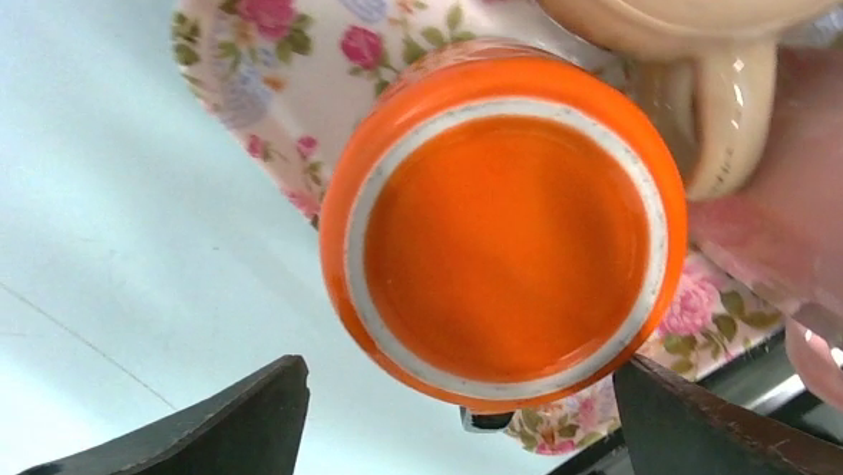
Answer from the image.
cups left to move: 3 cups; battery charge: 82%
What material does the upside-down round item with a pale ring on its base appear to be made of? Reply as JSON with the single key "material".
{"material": "ceramic"}
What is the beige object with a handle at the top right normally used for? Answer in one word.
Drinking
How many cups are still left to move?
There are 3 cups left to move.
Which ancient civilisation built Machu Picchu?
The Inca
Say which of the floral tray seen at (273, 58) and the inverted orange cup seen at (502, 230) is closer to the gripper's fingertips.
The inverted orange cup.
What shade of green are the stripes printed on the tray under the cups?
It has flowers, not stripes.
